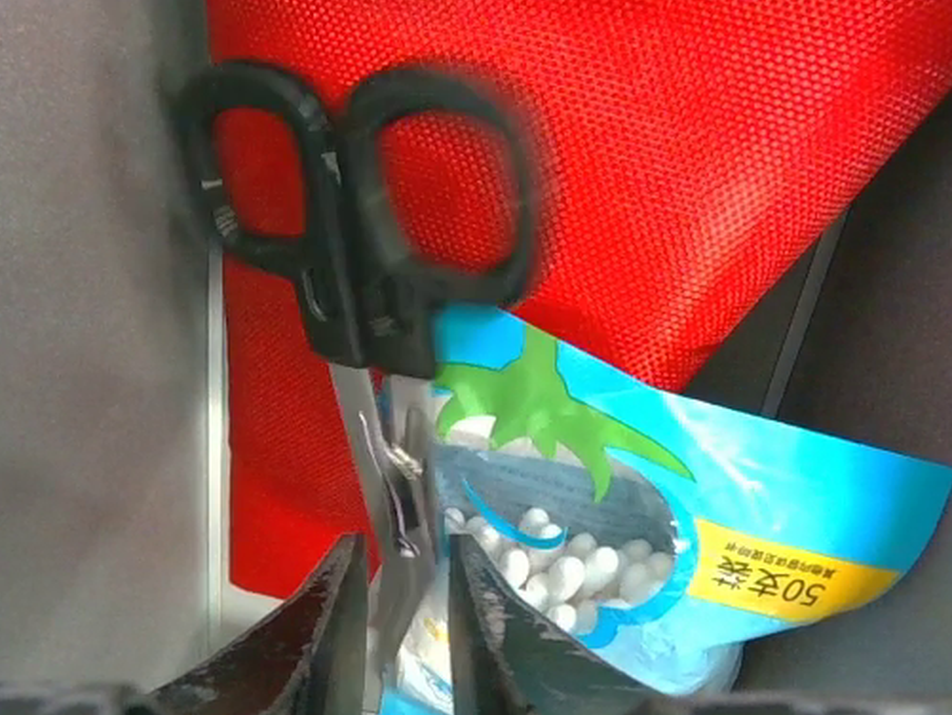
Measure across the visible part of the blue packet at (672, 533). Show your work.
True size ≈ 7.4 cm
Endpoints: (436, 451), (868, 601)
Size in the image = √((868 - 436)² + (601 - 451)²) = 457 px
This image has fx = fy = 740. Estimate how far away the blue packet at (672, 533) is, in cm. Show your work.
Depth = focal length × true size / size in the image = 740 × 7.4 / 457 = 12.0 cm
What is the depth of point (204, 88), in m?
0.121
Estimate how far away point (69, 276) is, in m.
0.130
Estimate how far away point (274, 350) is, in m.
0.158
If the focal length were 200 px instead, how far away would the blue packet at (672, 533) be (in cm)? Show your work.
Depth = focal length × true size / size in the image = 200 × 7.4 / 457 = 3.2 cm
